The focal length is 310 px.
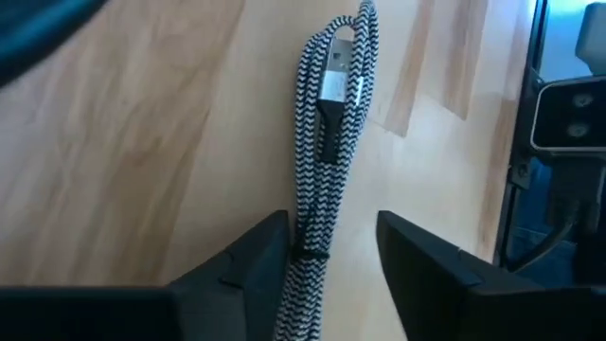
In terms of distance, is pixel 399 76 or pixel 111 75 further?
pixel 399 76

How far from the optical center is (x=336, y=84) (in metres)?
0.101

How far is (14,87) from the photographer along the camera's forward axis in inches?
2.52

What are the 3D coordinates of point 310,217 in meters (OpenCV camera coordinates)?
(0.002, 0.014, 0.100)

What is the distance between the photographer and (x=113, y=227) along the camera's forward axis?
0.075m

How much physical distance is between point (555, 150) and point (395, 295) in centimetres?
16.4

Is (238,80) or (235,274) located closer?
(235,274)

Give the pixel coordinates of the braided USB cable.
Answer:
(330,142)

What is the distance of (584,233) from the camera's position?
7.06 inches

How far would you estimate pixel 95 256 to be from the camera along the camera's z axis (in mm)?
74

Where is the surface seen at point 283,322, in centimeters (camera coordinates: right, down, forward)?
(-0.7, 4.8, 9.9)

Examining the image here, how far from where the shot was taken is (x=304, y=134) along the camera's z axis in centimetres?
10.1

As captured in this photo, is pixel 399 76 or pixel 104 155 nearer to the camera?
pixel 104 155

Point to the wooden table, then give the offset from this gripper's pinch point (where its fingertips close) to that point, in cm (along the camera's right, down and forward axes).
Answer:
(142, 142), offset (-5.0, -2.7, -3.4)

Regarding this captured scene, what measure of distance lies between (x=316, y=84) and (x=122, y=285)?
0.262 ft

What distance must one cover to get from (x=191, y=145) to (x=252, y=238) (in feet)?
0.098

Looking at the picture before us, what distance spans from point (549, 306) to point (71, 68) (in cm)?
9.9

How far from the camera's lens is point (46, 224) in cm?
6.8

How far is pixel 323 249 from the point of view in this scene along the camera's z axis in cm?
10.1
